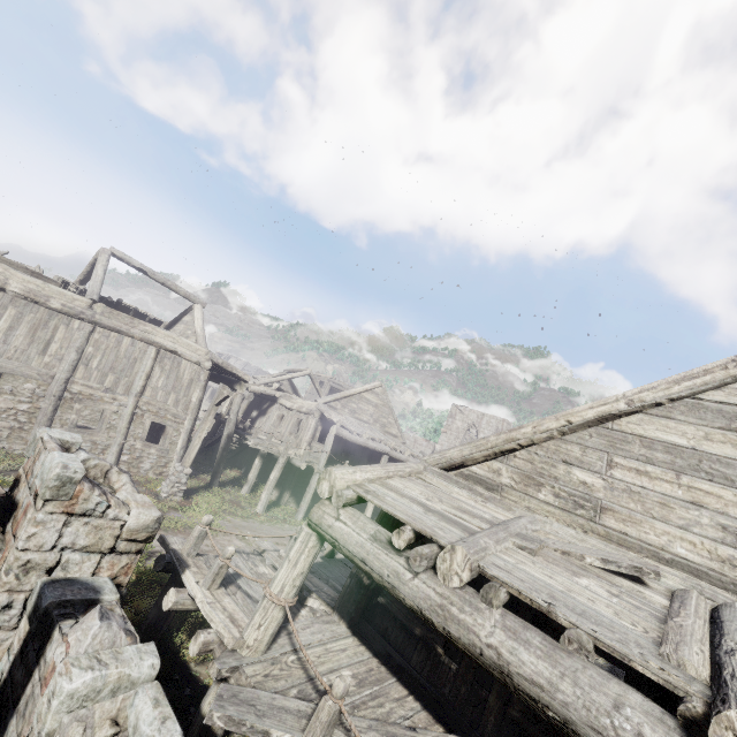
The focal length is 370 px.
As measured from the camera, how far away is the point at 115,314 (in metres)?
14.4

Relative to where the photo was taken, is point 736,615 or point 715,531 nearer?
point 736,615

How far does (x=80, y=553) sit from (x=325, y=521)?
2.95 m

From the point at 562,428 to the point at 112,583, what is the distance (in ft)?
21.9

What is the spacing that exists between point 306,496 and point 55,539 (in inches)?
607

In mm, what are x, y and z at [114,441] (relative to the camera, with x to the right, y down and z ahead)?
(-10034, 2890, 14562)

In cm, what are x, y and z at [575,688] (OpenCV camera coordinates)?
(168, 260, 300)

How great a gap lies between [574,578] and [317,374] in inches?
1736

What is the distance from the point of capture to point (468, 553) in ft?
13.0

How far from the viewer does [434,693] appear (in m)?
5.40

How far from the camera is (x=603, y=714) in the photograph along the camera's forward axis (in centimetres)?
282

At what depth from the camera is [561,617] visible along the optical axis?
337 centimetres

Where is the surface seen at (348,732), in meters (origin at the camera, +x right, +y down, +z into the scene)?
(-0.24, 4.29, 4.34)

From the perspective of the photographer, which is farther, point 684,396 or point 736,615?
point 684,396

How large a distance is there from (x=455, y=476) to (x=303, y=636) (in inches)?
145

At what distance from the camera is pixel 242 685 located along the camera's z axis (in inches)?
185

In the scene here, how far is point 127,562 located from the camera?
480cm

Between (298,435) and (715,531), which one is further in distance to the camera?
(298,435)

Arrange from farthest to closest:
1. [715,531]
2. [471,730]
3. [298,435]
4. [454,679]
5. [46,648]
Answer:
[298,435], [454,679], [471,730], [715,531], [46,648]

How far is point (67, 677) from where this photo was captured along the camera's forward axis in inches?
122

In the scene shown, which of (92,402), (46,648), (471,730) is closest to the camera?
(46,648)

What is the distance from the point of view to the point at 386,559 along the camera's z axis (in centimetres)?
448

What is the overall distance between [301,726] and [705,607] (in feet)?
15.3
